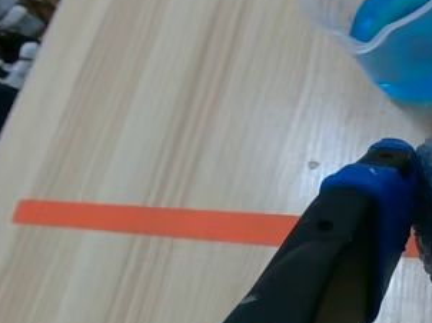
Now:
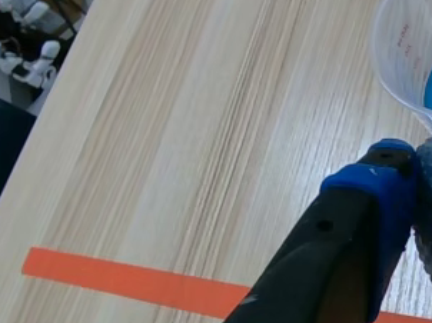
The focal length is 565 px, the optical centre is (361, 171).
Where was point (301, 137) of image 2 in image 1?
[253, 85]
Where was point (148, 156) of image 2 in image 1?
[122, 113]
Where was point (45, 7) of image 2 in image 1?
[22, 11]
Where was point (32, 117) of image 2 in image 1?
[15, 95]
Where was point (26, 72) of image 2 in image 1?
[6, 73]
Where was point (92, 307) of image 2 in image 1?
[76, 243]
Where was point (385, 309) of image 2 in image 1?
hidden
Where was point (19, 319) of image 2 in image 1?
[12, 260]
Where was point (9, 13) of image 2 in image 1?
out of view
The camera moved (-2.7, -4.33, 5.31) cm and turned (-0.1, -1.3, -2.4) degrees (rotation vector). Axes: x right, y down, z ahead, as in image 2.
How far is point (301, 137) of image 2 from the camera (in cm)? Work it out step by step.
Same point in image 1: (253, 85)
Lens distortion: small
Corrected for the turn = (253, 85) rotated by (0.1, 1.3, 2.4) degrees = (270, 80)
Parallax in y = 80 - 137 = -57 px
Pixels from centre = 80 - 171 = -91 px
Depth = (focal length * move down - pixels from centre * move ahead) / parallax = (565 * (-4.33) - (-91) * 5.31) / (-57) = (-2446.45 - (-483.21)) / (-57) = -1963.24 / (-57) = 34.4 cm
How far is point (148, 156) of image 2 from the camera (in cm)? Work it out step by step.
Same point in image 1: (122, 113)
Lens distortion: small
Corrected for the turn = (122, 113) rotated by (0.1, 1.3, 2.4) degrees = (140, 103)
Parallax in y = 103 - 156 = -53 px
Pixels from centre = 103 - 171 = -68 px
Depth = (focal length * move down - pixels from centre * move ahead) / parallax = (565 * (-4.33) - (-68) * 5.31) / (-53) = (-2446.45 - (-361.08)) / (-53) = -2085.37 / (-53) = 39.3 cm
